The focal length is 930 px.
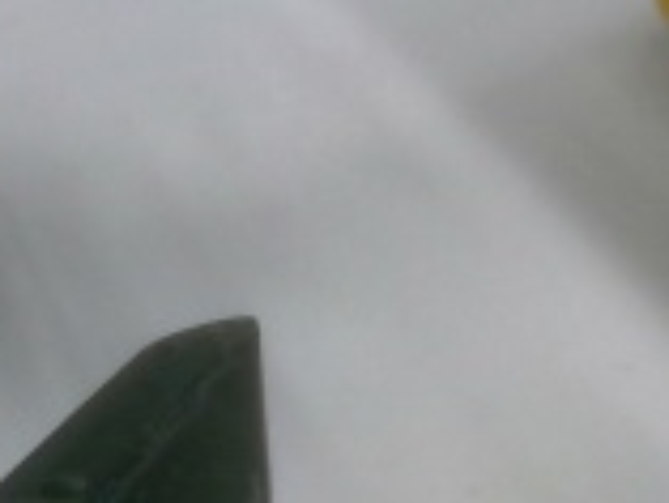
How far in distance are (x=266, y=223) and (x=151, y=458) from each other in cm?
23.7

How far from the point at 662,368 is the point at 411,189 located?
0.10 m

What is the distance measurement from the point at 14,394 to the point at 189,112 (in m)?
0.12

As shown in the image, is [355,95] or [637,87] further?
[355,95]

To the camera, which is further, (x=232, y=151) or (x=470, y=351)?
(x=232, y=151)

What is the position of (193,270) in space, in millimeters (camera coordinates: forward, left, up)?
(301, 42, -6)

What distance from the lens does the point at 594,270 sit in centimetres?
26.7

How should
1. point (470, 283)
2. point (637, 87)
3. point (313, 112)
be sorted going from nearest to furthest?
point (470, 283)
point (637, 87)
point (313, 112)

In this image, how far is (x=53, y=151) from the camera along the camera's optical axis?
1.157 feet

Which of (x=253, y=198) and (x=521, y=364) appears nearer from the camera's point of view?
(x=521, y=364)

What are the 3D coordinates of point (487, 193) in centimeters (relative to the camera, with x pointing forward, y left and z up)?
(29.6, -5.0, 1.9)

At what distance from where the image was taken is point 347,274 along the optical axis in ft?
0.94

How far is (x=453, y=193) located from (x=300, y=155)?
0.06m

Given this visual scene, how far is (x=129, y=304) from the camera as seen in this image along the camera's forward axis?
0.30 metres

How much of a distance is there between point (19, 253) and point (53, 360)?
4.9 cm

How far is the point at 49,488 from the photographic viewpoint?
6.9cm

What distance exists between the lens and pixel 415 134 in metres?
0.32

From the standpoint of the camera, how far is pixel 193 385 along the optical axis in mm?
83

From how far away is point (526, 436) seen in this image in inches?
9.32

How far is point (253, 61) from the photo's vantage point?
1.195 ft

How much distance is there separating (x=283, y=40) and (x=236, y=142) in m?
0.06

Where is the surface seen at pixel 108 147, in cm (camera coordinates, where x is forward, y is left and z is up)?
(34.9, 7.7, 3.6)

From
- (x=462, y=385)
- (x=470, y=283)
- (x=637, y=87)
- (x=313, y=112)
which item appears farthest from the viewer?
(x=313, y=112)
